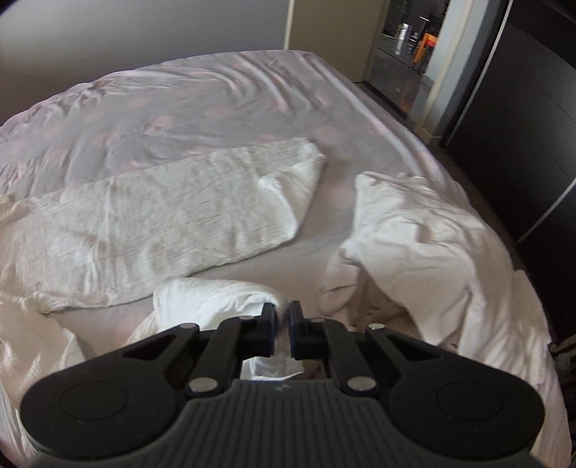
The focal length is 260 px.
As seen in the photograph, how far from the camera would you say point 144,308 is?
0.34m

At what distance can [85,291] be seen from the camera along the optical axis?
1.095ft

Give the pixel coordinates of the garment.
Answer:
(216, 299)

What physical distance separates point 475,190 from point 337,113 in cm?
120.8

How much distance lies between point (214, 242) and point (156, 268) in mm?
99

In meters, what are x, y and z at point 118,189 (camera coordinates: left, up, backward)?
(0.317, 0.103, -0.441)

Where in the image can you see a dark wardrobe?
(522, 108)

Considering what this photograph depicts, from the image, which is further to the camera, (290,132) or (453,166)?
(453,166)

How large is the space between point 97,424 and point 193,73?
98.6cm

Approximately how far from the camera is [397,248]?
11.69 inches

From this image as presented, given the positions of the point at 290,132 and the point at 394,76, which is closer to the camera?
the point at 290,132

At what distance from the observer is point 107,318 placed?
316mm

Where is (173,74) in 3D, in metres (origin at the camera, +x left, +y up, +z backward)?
(0.385, 0.589, -0.749)

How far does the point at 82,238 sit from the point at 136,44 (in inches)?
62.43

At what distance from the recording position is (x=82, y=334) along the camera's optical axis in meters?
0.29

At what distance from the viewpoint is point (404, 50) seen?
9.138 ft

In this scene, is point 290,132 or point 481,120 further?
point 481,120

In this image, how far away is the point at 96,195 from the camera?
42.8cm

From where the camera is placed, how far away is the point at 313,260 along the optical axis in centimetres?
41.2
